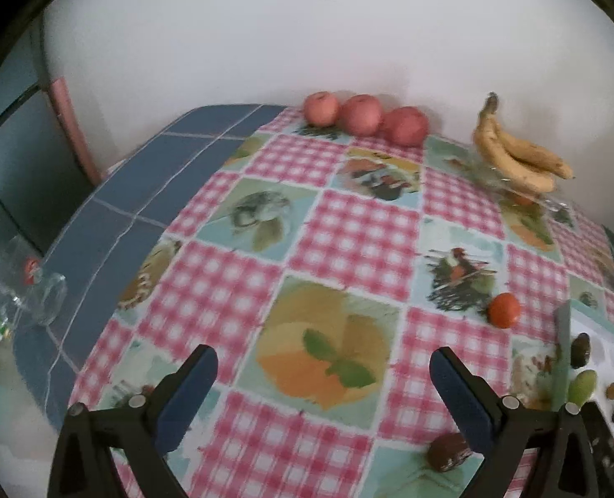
<question>How much further from the camera does the checked tablecloth at <358, 245> appear to be than the dark brown fruit at <448, 457>?
A: 0.15 m B: 0.09 m</question>
<answer>A</answer>
<question>Is the camera more than 0.1 m away from the loose orange at <504, 310>?
A: Yes B: No</question>
<answer>A</answer>
<question>Between the point at <522, 163> and the point at <109, 318>, what's closest to the camera?
A: the point at <109, 318> B: the point at <522, 163></question>
<answer>A</answer>
<question>Say how far the point at <426, 340> is from the loose orange at <504, 310>.
A: 0.03 m B: 0.14 m C: 0.09 m D: 0.05 m</question>
<answer>C</answer>
<question>is the point at <448, 182> behind the point at <426, 340> depth-wise
A: Yes B: No</question>
<answer>A</answer>
<question>Which object lies further away from the lens, the point at <169, 288> or the point at <130, 214>?
A: the point at <169, 288> B: the point at <130, 214></question>
<answer>B</answer>
<question>Where along the depth axis is the point at <152, 347>, counting from the camera?
A: 0.41 m B: 0.20 m</question>
<answer>B</answer>
<question>How far off is the dark brown fruit at <448, 457> from the point at <152, 347>?
A: 0.27 m B: 0.13 m C: 1.15 m D: 0.56 m</question>
<answer>A</answer>
